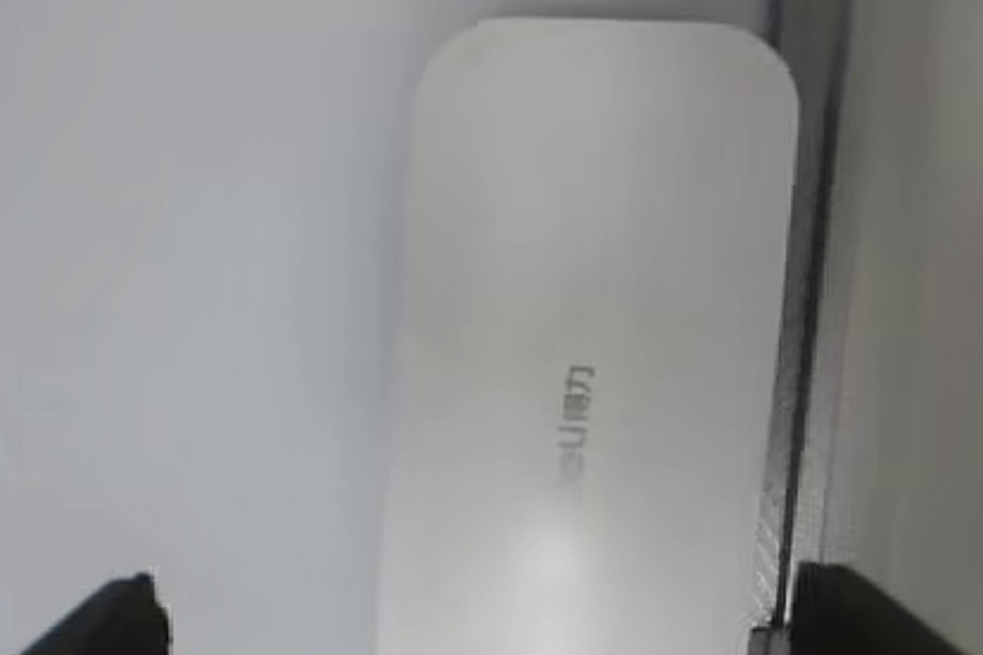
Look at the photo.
The horizontal offset in the image from the tool tip to the eraser seen at (580, 416) is 2.0 cm to the right.
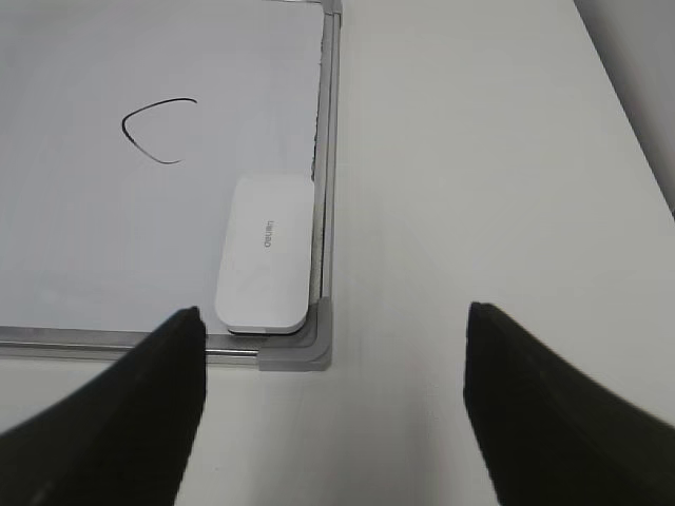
The horizontal offset in the image from the tool tip to the smooth white rounded-rectangle eraser seen at (265, 253) is 4.5 cm to the left.
